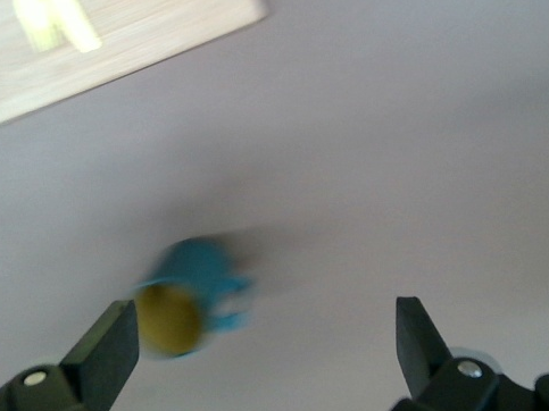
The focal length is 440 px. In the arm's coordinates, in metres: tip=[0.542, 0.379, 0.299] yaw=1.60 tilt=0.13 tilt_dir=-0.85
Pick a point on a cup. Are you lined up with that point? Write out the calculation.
Cup: pixel (190, 296)
Going straight down, the gripper lands at: (311, 144)
Offset right in the image: about -0.111 m
Offset up in the image: about -0.129 m
Image right, in the arm's axes = (cos(yaw), sin(yaw)) = (cos(1.60), sin(1.60)) = (-0.029, 1.000)
Image up, in the arm's axes = (-sin(yaw), cos(yaw)) = (-1.000, -0.029)
Move = offset right * image right + offset up * image up = -0.111 * (-0.029, 1.000) + (-0.129) * (-1.000, -0.029) = (0.132, -0.107) m
Target = tip + move = (0.542, 0.379) + (0.132, -0.107) = (0.674, 0.272) m
Distance to move = sqrt(0.132^2 + (-0.107)^2) = 0.170 m
Lined up (within 0.02 m)? 0.170 >= 0.02, so no
